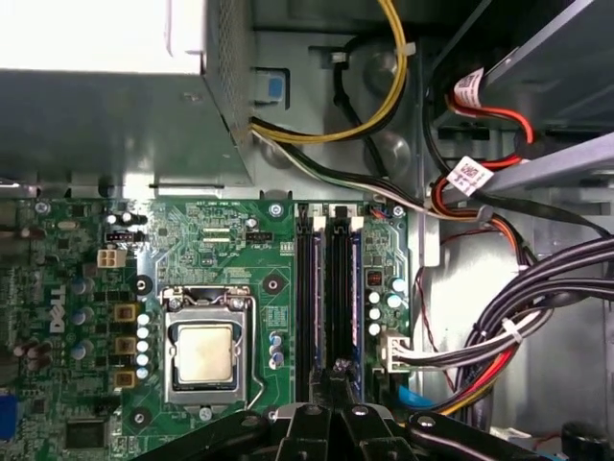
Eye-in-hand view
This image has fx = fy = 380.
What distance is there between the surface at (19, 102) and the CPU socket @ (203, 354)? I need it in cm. roughly 15.4 cm
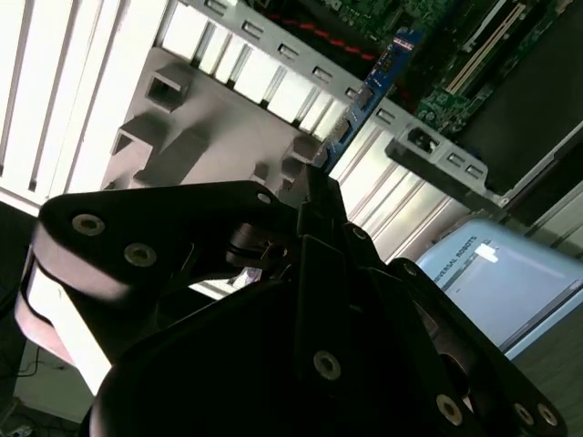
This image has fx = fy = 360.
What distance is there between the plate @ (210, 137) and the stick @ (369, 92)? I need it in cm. roughly 26.9 cm
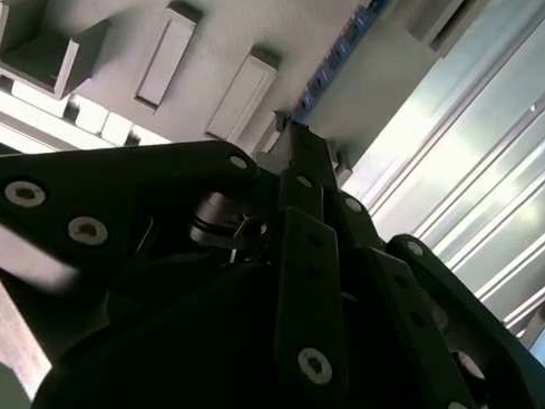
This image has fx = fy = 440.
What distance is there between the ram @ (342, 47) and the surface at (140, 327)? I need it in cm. roughly 18.6 cm
